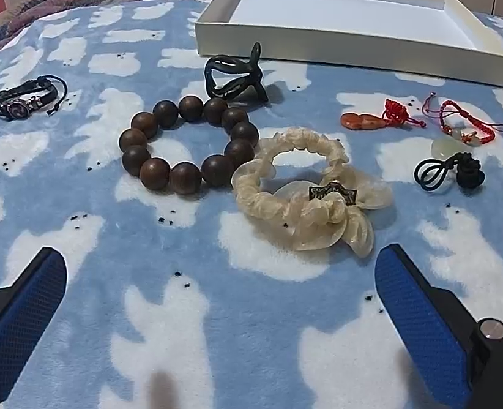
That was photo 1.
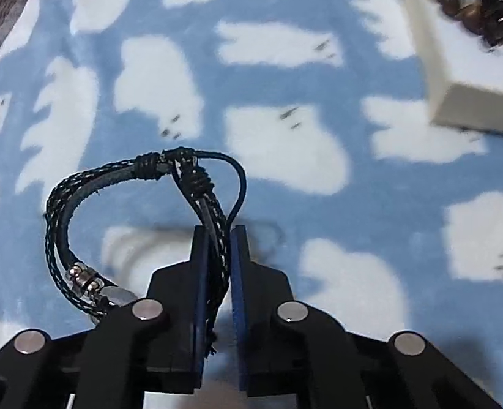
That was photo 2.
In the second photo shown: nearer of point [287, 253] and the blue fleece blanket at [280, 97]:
point [287, 253]
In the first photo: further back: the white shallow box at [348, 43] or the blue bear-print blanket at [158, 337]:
the white shallow box
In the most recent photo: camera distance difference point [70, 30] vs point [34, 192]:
5.1cm
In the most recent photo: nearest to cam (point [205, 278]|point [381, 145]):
point [205, 278]
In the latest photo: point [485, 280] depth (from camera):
16.1cm
